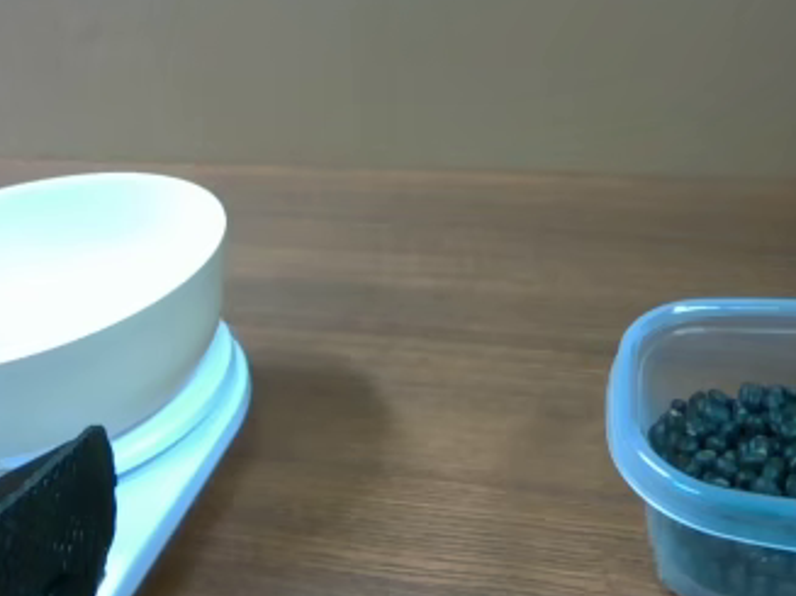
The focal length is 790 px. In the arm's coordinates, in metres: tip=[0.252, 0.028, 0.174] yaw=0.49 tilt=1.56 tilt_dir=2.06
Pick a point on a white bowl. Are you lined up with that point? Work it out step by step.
White bowl: at (6, 324)
Spot straight below the gripper: below the image
Offset right in the image ≈ -0.250 m
Offset up in the image ≈ 0.251 m
Image right, in the arm's axes = (cos(yaw), sin(yaw)) = (cos(0.49), sin(0.49)) = (0.882, 0.471)
Image up, in the arm's axes = (-sin(yaw), cos(yaw)) = (-0.471, 0.882)
Move = offset right · image right + offset up · image up = -0.250 · (0.882, 0.471) + 0.251 · (-0.471, 0.882) = (-0.339, 0.104) m
Target = tip + move = (0.252, 0.028) + (-0.339, 0.104) = (-0.087, 0.132) m
Length of the move = √((-0.339)² + 0.104²) = 0.355 m
Lined up (within 0.02 m)? 0.355 ≥ 0.02, so no
